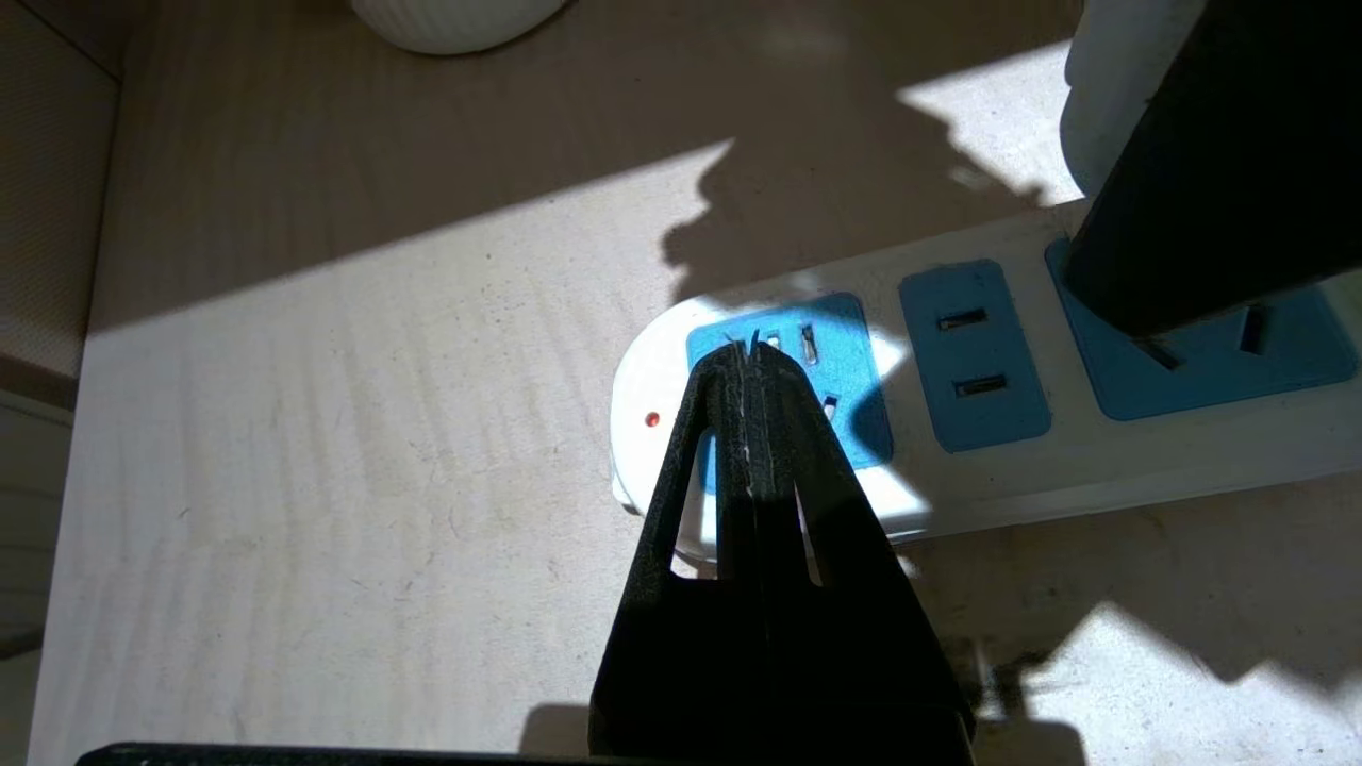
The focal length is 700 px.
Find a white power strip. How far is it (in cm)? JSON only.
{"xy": [1103, 464], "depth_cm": 10.6}
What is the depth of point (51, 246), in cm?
22.4
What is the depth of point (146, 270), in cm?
22.5
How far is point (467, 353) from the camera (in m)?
0.19
